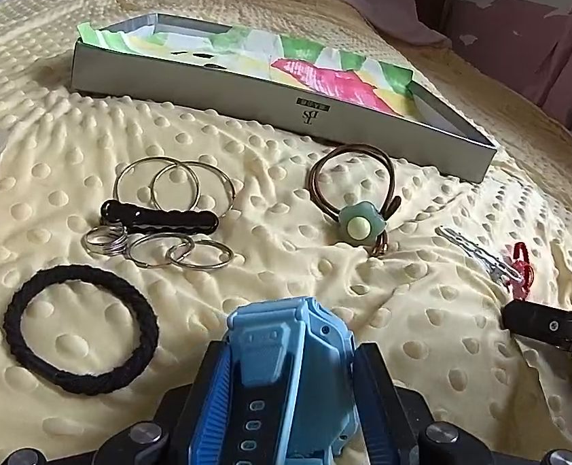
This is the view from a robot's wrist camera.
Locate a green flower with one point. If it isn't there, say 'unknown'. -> (358,209)
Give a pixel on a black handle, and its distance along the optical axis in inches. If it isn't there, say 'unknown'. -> (163,217), 7.4 in
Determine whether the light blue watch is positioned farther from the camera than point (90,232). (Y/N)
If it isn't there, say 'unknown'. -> N.
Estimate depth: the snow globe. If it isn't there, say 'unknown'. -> unknown
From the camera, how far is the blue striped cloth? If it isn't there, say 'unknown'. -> unknown
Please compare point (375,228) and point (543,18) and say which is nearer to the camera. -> Point (375,228) is closest.
